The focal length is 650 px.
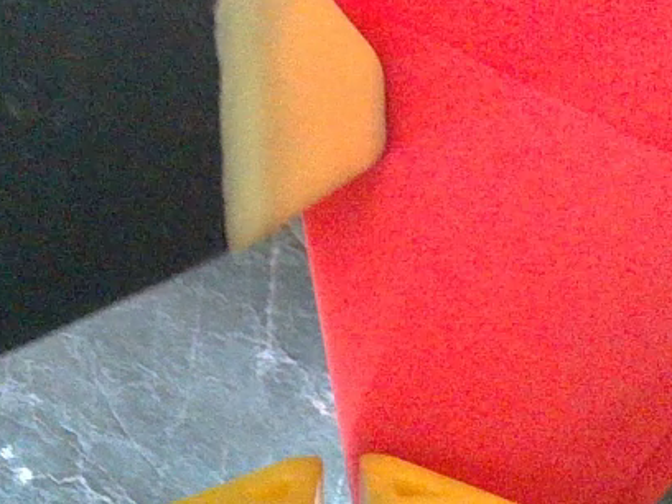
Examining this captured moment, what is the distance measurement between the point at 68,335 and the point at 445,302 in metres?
0.090

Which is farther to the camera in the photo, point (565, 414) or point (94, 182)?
point (565, 414)

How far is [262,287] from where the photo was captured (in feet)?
0.367

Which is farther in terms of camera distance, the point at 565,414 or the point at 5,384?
the point at 5,384

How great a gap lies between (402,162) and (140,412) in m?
0.076

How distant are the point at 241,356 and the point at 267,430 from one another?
0.014m

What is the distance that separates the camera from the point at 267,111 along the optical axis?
0.068 meters

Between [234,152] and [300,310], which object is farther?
[300,310]

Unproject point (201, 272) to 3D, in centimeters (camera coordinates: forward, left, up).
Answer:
(11.9, 2.5, -0.4)

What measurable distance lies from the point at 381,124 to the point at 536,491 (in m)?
0.055

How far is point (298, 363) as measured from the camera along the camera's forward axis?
0.357 ft

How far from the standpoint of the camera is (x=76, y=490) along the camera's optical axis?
143 mm

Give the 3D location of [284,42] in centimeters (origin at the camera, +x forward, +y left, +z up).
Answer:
(7.0, 0.6, 2.3)

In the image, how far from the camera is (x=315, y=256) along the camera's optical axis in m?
0.104

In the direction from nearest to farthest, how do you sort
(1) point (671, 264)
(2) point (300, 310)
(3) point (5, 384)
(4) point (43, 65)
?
(4) point (43, 65) < (1) point (671, 264) < (2) point (300, 310) < (3) point (5, 384)

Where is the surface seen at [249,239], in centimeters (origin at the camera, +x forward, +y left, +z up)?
(6.7, 0.9, 0.1)

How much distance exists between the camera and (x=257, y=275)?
0.112 m

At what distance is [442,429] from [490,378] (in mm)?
11

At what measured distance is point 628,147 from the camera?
0.079 meters

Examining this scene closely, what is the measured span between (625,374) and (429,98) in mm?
45

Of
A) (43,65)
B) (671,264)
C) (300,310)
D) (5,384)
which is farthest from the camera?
(5,384)

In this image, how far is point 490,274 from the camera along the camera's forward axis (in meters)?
0.088

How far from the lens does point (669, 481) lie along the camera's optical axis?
0.259 ft
